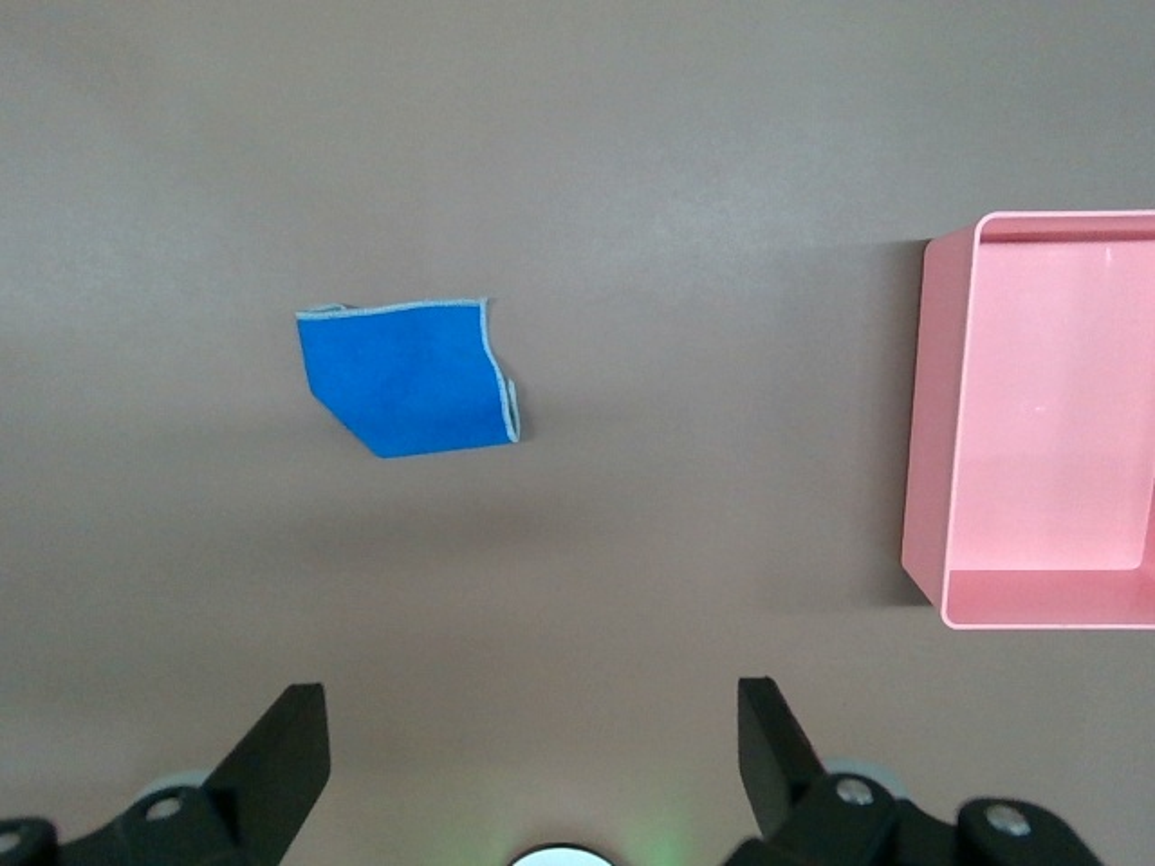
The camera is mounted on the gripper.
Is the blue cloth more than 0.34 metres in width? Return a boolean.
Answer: False
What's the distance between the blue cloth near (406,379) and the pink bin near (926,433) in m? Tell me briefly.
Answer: Best guess: 0.448 metres.
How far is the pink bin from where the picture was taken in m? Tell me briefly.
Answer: Roughly 0.585 metres from the viewpoint.
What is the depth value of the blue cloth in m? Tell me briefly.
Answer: 0.617 metres.
